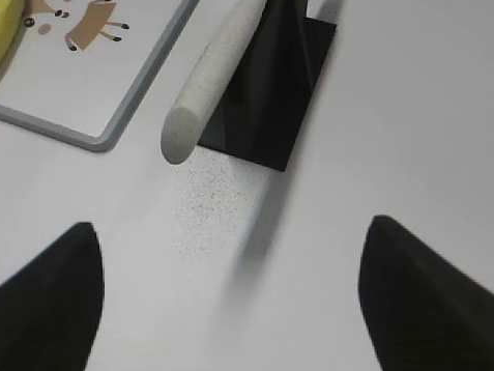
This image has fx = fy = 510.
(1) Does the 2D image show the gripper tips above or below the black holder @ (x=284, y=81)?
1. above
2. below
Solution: 2
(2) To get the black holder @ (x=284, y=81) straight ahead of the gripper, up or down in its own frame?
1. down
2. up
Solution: 1
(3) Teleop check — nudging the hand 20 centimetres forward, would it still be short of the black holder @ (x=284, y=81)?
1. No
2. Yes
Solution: 2
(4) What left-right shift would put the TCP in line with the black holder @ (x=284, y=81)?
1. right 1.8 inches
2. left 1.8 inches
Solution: 1
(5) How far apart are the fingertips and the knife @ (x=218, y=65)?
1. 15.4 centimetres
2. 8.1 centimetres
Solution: 1
